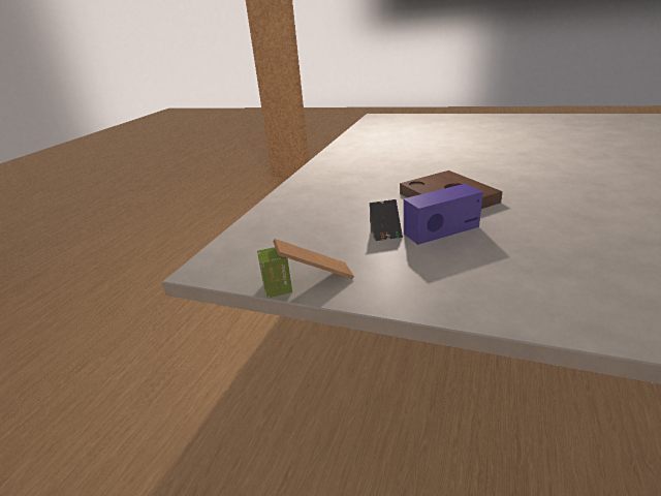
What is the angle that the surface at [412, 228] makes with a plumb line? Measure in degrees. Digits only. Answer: 0
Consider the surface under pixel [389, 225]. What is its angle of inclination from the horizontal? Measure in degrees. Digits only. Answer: 53
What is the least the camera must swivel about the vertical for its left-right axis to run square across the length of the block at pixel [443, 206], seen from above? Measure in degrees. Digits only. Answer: 70
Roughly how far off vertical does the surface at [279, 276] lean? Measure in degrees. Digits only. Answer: 0
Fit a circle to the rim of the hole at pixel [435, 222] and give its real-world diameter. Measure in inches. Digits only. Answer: 1.4
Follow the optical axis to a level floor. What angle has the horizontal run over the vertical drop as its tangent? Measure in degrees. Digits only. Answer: 61
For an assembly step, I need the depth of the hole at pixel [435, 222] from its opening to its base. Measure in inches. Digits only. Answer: 0.9
